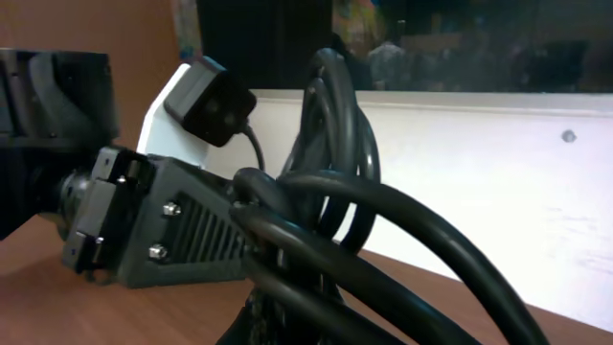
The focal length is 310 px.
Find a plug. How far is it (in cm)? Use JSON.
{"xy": [209, 102], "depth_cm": 18.3}
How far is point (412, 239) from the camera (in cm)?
70.9
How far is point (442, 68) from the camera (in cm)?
62.2
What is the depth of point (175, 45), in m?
0.991
